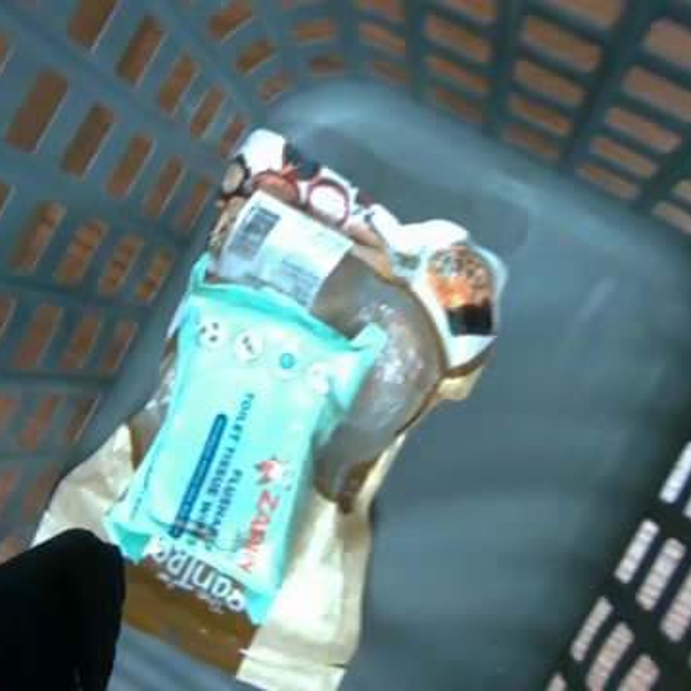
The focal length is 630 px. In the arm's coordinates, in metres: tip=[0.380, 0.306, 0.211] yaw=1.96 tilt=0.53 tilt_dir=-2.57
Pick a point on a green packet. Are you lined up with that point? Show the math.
Green packet: at (271, 367)
Where the gripper would land: (448, 448)
Error right in the picture ≈ -0.063 m
Error up in the picture ≈ 0.033 m
Picture right, in the arm's axes = (cos(yaw), sin(yaw)) = (cos(1.96), sin(1.96)) = (-0.379, 0.925)
Picture up, in the arm's axes = (-sin(yaw), cos(yaw)) = (-0.925, -0.379)
Move = error right × picture right + error up × picture up = -0.063 × (-0.379, 0.925) + 0.033 × (-0.925, -0.379) = (-0.007, -0.071) m
New position = tip + move = (0.380, 0.306) + (-0.007, -0.071) = (0.373, 0.235) m
Distance to move = √((-0.007)² + (-0.071)²) = 0.071 m
Lined up (within 0.02 m)? 0.071 ≥ 0.02, so no
